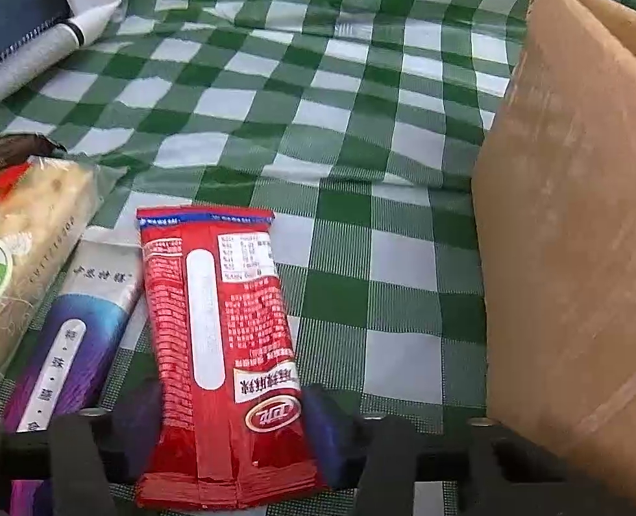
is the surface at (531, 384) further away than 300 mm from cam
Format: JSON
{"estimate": false}
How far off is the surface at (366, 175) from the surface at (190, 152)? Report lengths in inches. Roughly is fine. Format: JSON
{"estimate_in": 4}
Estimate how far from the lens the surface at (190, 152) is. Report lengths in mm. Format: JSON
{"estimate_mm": 256}
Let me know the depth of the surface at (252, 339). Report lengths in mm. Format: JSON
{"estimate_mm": 175}
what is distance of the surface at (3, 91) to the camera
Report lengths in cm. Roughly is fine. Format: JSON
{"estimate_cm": 25}
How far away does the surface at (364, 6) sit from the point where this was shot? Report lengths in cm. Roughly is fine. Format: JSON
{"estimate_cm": 39}
